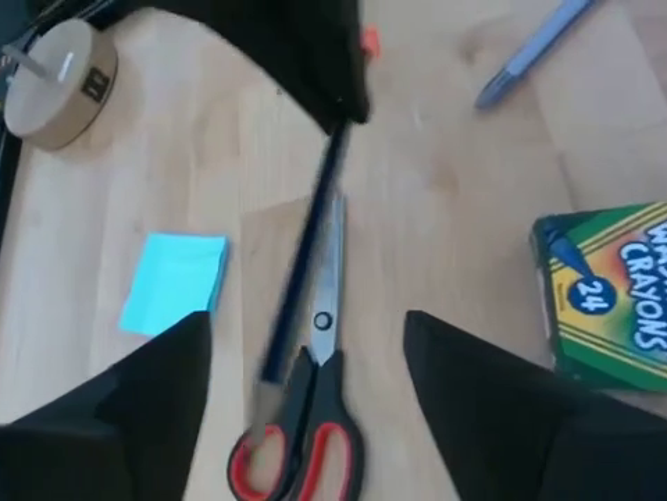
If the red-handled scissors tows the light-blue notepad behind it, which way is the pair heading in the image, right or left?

Right

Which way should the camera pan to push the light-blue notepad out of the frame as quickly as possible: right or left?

Right

